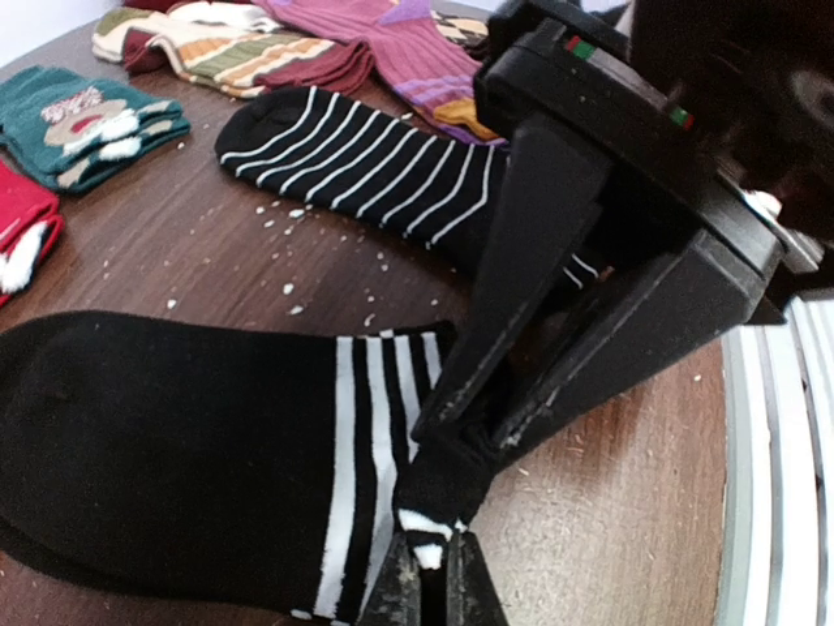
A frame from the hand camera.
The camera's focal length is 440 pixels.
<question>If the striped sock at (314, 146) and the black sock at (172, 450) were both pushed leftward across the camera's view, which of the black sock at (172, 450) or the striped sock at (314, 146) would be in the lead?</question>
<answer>The black sock</answer>
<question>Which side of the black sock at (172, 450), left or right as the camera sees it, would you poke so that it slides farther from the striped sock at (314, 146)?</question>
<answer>Right</answer>
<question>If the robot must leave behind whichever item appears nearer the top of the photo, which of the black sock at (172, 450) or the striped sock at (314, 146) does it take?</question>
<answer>The black sock</answer>
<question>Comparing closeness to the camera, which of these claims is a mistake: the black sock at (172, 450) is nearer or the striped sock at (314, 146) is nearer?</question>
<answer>The striped sock is nearer</answer>
